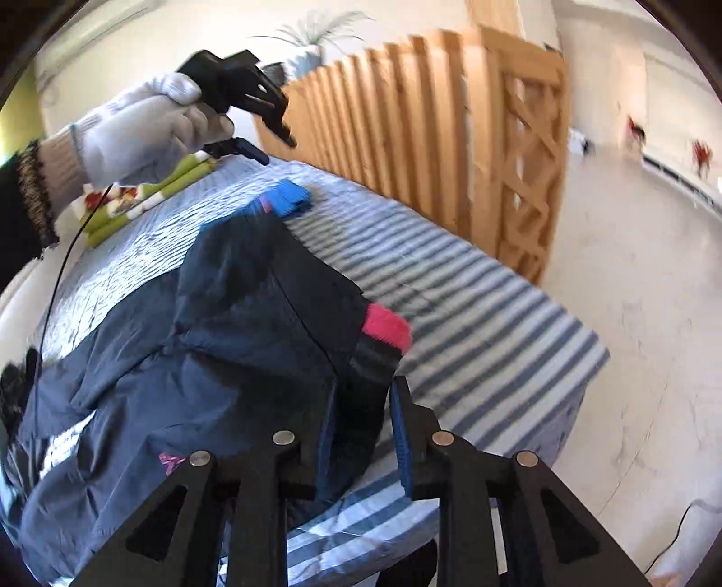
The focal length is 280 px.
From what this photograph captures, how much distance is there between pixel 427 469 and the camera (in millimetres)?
64

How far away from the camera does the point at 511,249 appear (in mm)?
376

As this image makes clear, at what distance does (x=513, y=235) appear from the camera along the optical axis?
1.170ft

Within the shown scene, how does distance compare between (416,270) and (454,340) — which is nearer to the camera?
(454,340)

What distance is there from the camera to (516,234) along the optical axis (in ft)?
1.183

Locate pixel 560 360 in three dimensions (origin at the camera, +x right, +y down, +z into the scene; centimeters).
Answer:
(16.0, 3.9, 18.1)

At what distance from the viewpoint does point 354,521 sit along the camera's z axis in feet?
0.430

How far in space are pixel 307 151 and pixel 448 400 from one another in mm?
829

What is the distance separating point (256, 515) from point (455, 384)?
0.562 ft

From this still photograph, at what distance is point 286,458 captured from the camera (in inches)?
2.64

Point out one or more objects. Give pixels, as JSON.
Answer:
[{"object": "pants", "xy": [203, 352]}]

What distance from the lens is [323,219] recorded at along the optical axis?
0.410m

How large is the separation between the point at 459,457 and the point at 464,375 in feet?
0.453

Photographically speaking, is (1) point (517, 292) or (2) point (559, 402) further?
(1) point (517, 292)

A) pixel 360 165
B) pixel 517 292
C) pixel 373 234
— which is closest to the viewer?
pixel 517 292

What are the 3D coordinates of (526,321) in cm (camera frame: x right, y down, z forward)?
(14.5, 0.8, 21.5)

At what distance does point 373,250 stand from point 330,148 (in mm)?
452

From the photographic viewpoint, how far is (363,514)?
0.438ft
